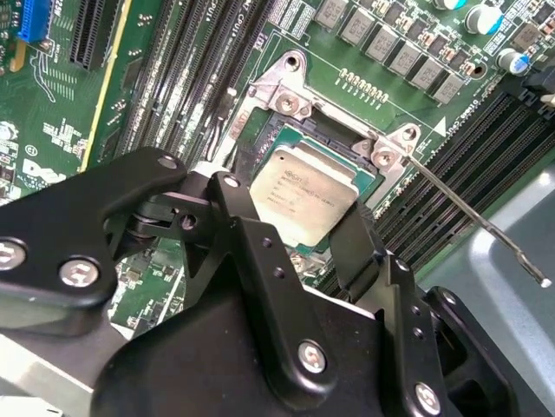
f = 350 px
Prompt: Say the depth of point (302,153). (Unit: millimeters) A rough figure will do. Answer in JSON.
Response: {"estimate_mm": 139}

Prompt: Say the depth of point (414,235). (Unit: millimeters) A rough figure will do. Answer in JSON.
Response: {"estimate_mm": 169}

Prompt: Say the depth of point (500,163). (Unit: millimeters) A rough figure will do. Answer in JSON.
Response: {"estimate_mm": 144}

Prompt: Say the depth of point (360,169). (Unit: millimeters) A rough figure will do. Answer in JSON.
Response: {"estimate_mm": 143}

